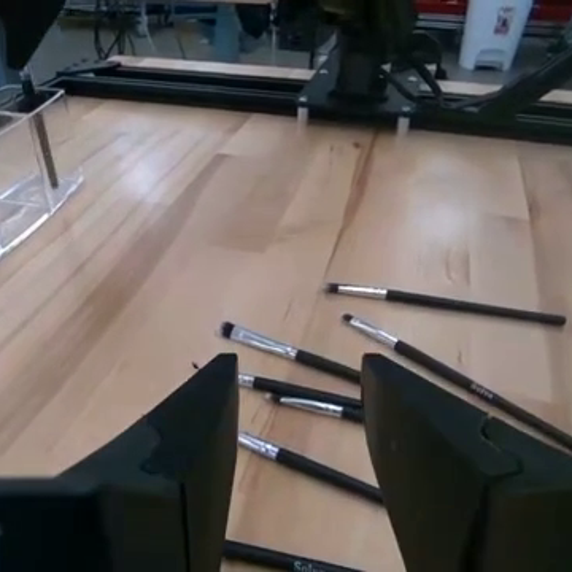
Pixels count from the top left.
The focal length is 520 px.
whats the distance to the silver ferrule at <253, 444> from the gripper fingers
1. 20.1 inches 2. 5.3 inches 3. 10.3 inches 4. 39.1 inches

2

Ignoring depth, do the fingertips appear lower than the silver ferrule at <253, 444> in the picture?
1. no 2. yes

1

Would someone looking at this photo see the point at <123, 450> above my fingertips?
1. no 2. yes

1

